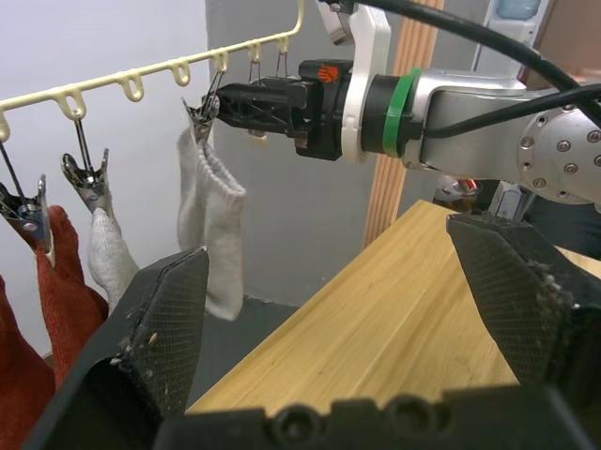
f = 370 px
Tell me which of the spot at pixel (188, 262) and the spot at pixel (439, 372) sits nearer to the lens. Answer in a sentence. For the spot at pixel (188, 262) versus the spot at pixel (439, 372), closer to the camera is the spot at pixel (188, 262).
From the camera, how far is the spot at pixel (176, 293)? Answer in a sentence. The spot at pixel (176, 293) has a depth from the camera of 8.1 centimeters.
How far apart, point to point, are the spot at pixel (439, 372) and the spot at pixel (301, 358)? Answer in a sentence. Measured in 3D, the distance from the spot at pixel (439, 372) to the spot at pixel (301, 358) is 13.7 centimeters.
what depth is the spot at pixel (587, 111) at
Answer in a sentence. From the look of it, the spot at pixel (587, 111) is 15.0 centimeters from the camera.
